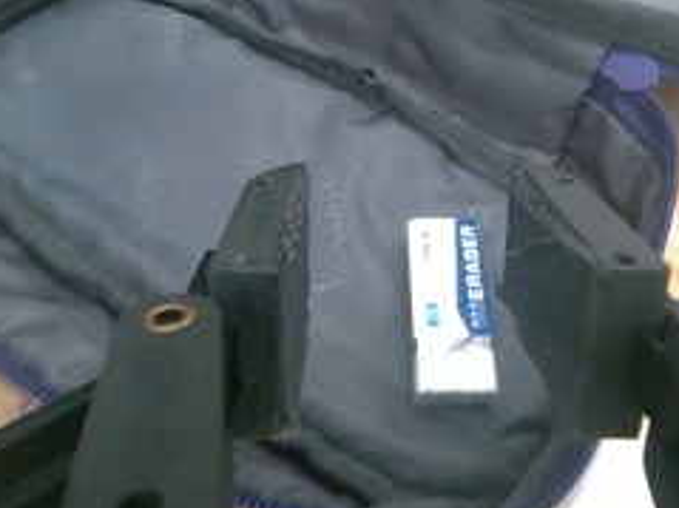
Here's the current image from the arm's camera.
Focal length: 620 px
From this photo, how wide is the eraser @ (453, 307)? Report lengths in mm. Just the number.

17

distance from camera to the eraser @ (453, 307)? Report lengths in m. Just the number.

0.138

